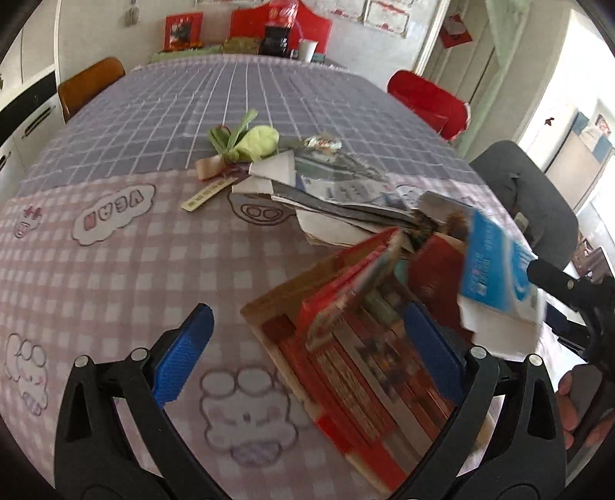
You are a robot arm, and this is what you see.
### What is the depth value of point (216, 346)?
The depth is 12.3 centimetres.

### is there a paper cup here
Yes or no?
Yes

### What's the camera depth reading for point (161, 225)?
It's 16.6 centimetres away.

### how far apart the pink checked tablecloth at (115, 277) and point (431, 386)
Straight line: 22.2 centimetres.

